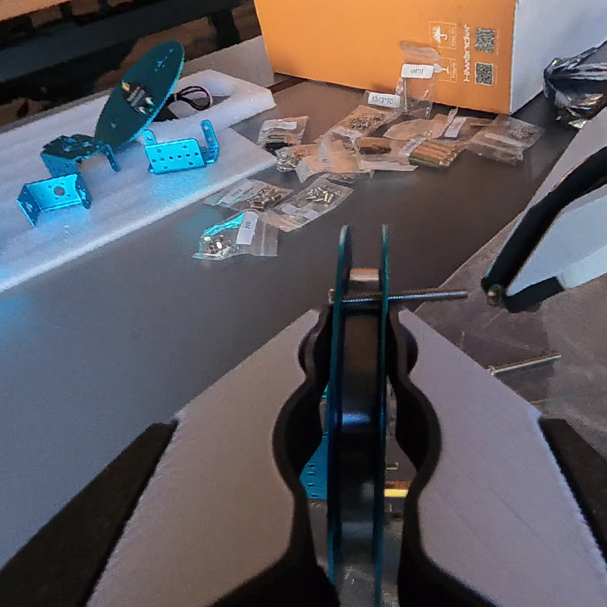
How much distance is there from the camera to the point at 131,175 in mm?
500

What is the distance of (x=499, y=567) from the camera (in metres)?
0.064

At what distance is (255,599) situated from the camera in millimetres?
64

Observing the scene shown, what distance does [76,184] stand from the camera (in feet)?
1.494
